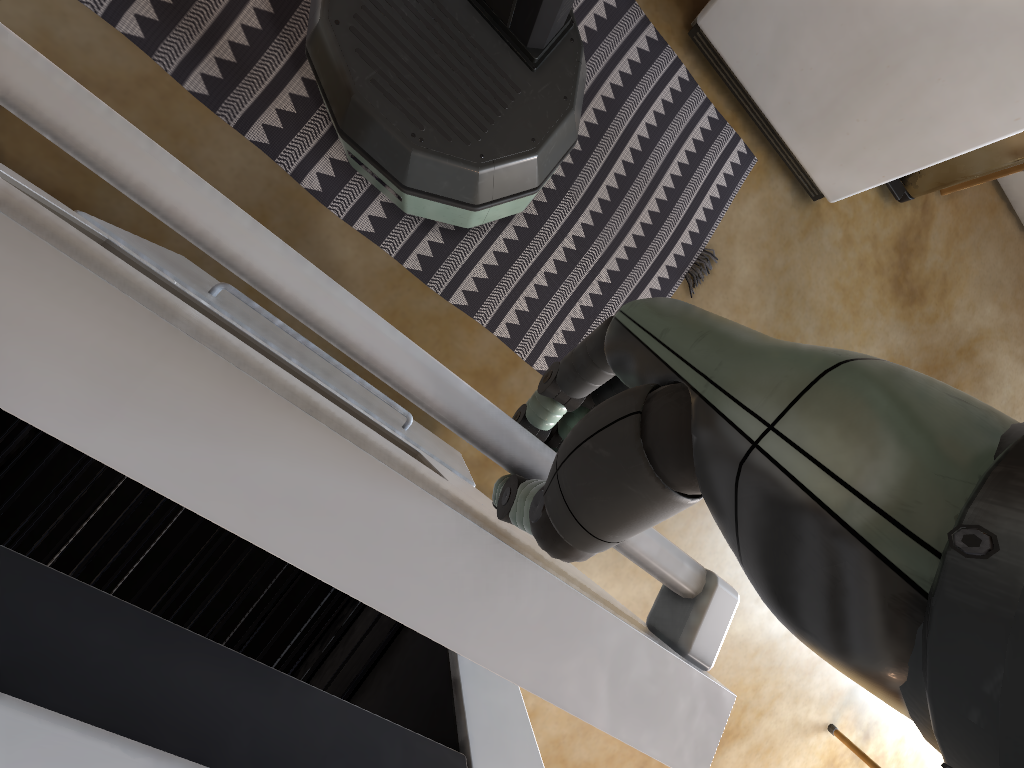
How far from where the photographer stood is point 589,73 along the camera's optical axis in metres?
1.025

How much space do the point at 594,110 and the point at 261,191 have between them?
91.3 centimetres

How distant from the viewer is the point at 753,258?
1.222m

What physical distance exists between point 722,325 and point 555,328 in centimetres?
96.8

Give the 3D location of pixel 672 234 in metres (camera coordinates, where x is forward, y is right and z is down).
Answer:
(1.129, 0.505, -0.470)

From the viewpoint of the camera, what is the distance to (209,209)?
13.5 cm

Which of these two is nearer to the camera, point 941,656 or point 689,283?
point 941,656

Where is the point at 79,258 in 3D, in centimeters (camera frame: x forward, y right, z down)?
(12.1, -14.6, -4.2)

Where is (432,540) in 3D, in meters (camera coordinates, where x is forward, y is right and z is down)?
(0.144, -0.032, 0.063)

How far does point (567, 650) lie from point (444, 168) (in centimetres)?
79.1

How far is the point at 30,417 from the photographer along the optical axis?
10.6cm

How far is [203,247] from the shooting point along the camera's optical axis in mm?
139

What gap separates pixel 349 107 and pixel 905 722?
3043 millimetres

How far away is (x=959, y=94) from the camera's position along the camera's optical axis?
0.815 meters

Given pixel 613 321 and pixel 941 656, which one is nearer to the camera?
pixel 941 656

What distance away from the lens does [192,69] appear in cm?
79.1

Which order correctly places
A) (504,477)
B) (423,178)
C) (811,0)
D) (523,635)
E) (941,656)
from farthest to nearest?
(811,0), (423,178), (504,477), (523,635), (941,656)

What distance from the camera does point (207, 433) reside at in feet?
0.396

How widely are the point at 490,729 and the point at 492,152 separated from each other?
84.4cm

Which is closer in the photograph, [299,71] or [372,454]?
[372,454]

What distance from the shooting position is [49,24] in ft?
2.395

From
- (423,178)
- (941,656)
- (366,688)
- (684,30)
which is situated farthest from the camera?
(684,30)

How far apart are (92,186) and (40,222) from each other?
1.005 m
